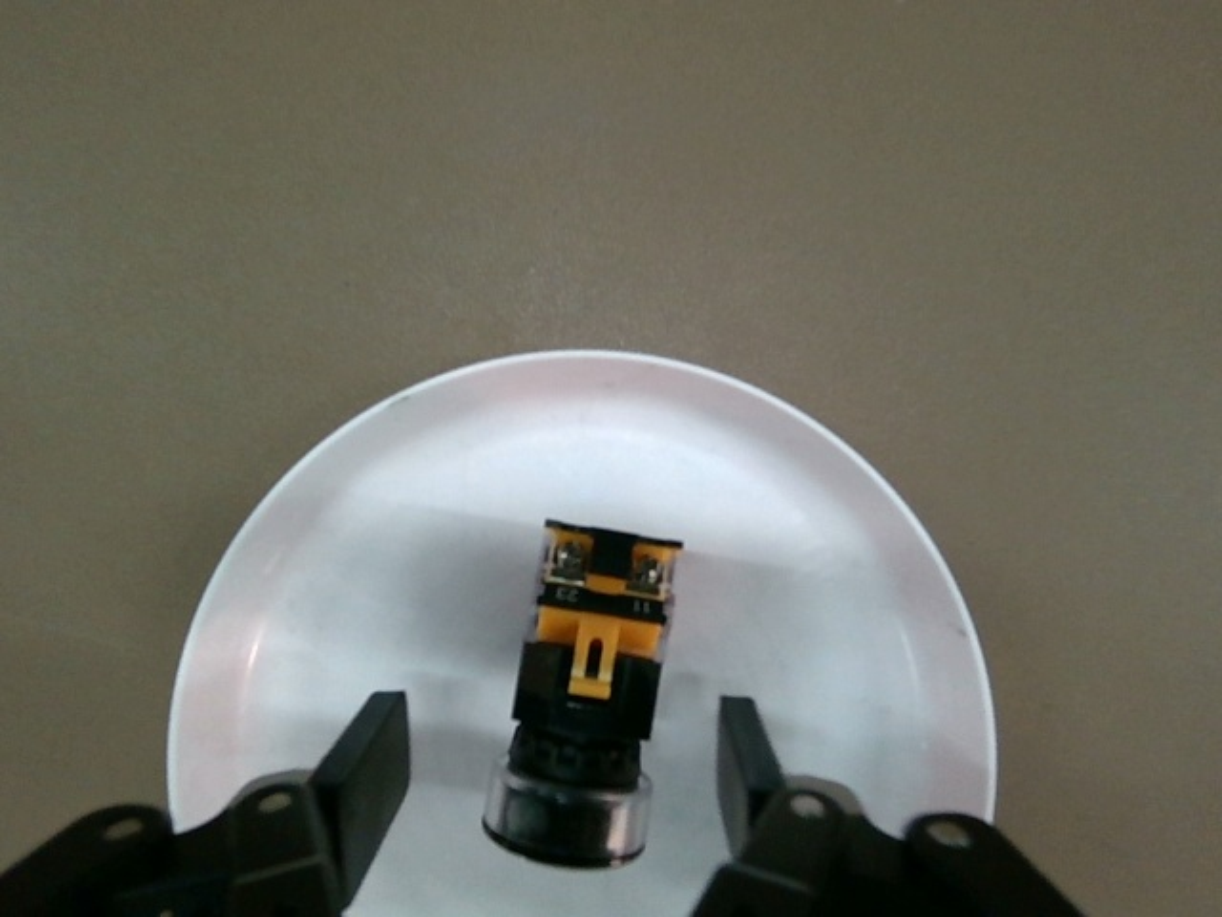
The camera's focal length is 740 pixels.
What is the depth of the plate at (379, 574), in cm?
16.4
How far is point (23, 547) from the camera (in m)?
0.185
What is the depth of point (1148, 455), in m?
0.184
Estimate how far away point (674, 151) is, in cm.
18.5
